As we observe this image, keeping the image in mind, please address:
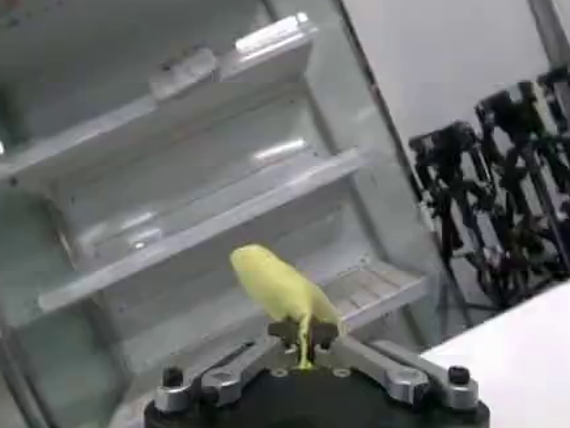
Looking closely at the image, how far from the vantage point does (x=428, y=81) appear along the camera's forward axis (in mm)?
1717

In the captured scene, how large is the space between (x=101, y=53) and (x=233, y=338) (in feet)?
3.36

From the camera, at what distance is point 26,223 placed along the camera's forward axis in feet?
3.92

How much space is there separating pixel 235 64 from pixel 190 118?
340mm

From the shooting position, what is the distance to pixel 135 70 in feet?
4.73

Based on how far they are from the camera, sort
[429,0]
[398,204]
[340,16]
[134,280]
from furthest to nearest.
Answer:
[429,0]
[134,280]
[398,204]
[340,16]

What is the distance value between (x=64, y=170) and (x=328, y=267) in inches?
34.40

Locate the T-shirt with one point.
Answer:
[281, 293]

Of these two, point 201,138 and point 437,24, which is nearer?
point 201,138

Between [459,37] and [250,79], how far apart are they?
101.2cm

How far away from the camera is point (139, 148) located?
140.0 cm

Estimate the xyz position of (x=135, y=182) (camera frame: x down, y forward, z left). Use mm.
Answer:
(-102, 1400, 489)

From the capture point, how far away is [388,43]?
169.5cm

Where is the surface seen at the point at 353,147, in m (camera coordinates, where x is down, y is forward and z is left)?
(-0.189, 1.242, -0.195)

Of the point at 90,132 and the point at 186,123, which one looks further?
the point at 186,123

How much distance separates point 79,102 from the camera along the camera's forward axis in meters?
1.41

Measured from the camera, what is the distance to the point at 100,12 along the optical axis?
49.68 inches

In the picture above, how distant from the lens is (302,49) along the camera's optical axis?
1.15 metres
